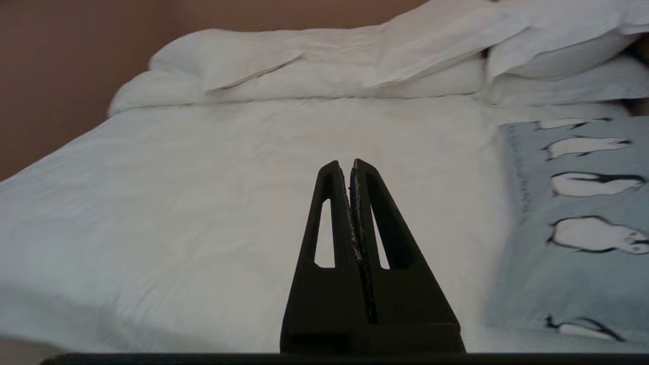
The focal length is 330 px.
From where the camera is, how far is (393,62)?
1102 mm

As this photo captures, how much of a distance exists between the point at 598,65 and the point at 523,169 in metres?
0.539

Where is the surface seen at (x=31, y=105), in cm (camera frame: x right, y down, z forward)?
(-168.8, -45.5, 187.4)

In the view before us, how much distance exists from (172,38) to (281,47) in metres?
1.780

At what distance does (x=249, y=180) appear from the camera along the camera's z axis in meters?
0.940

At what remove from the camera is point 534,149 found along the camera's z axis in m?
0.690

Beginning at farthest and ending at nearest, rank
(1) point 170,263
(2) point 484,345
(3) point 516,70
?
(3) point 516,70 > (1) point 170,263 > (2) point 484,345

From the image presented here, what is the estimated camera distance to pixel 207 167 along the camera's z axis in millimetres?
1030

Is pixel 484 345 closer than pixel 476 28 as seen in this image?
Yes

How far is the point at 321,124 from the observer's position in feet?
3.736

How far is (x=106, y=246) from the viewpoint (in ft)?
2.628

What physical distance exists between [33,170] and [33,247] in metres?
0.486

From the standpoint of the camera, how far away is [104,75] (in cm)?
225.0

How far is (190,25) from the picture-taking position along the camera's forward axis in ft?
8.965

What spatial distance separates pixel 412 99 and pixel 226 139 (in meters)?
0.682

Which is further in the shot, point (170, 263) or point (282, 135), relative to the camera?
point (282, 135)

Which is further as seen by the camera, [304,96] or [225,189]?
[304,96]

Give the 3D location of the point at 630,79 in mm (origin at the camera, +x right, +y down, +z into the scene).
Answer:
(849, -293, 902)

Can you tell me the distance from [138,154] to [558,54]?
1.361 m

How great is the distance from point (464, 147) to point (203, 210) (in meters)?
0.727

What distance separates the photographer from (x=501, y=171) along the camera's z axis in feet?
2.620

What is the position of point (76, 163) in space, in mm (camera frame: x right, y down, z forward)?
(-898, -77, 1179)

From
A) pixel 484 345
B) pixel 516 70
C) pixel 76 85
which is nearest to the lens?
pixel 484 345
